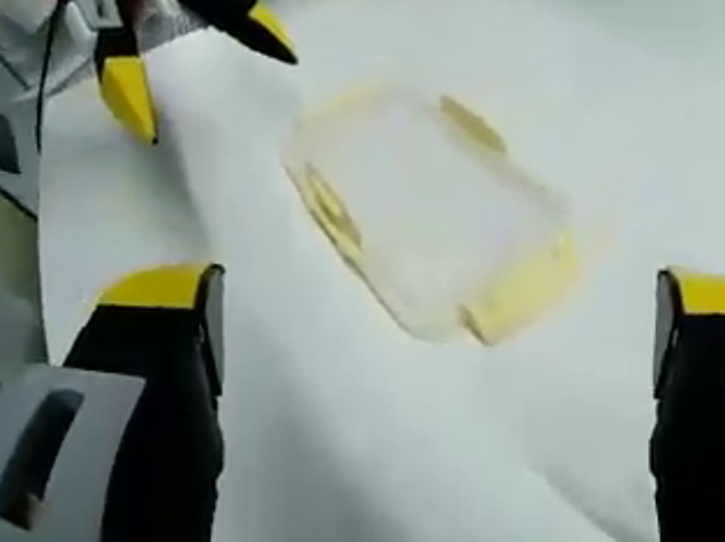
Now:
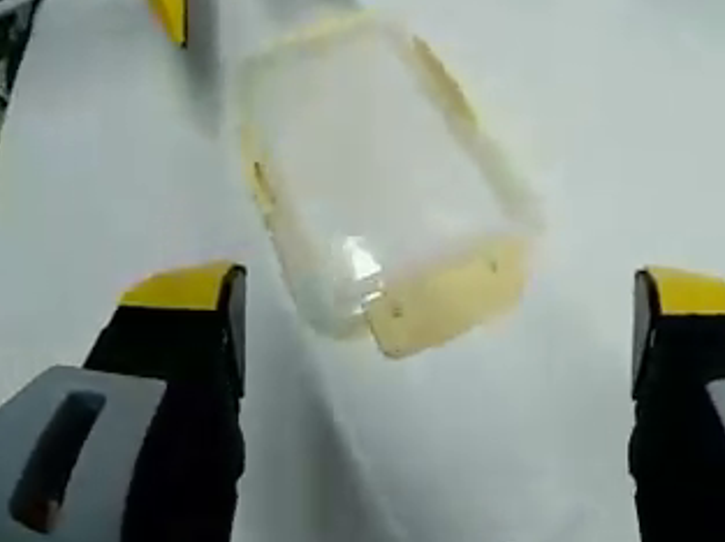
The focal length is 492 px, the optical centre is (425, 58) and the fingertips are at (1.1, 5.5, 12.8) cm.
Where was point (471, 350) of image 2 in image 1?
[556, 326]
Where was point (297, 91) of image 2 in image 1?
[343, 146]
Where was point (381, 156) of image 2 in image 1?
[435, 188]
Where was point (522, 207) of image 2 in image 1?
[564, 208]
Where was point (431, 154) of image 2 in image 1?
[477, 180]
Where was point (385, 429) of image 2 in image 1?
[494, 411]
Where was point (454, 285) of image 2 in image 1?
[529, 276]
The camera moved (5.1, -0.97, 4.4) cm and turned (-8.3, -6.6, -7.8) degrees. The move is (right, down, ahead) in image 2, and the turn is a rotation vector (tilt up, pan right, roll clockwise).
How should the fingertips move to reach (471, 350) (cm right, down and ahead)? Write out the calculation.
Same point in image 1: (556, 326)
Lens distortion: too large to triangulate
Depth: about 15.9 cm
Right of the camera: about 1.7 cm
Down from the camera: about 10.9 cm
From the fingertips = (right, down, depth) - fingertips = (1.7, 10.9, 15.9) - (1.1, 5.5, 12.8) = (0.6, 5.4, 3.1) cm
Between the fingers? no
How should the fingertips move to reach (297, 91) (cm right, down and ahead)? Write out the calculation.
Same point in image 1: (343, 146)
Lens distortion: small
Without the rotation = (343, 146) rotated by (8.3, 6.6, 7.8) degrees = (395, 66)
Shift in x = 395 - 297 = 98 px
Pixels from centre = 395 - 425 = -30 px
Depth = (focal length * move right - pixels from centre * move ahead) / shift = (492 * 5.1 - (-30) * 4.4) / 98 = (2509.2 - (-132)) / 98 = 2641.2 / 98 = 27.0 cm
Right of the camera: about -7.2 cm
Down from the camera: about 1.8 cm
From the fingertips = (right, down, depth) - fingertips = (-7.2, 1.8, 27.0) - (1.1, 5.5, 12.8) = (-8.3, -3.7, 14.2) cm
Between the fingers? no
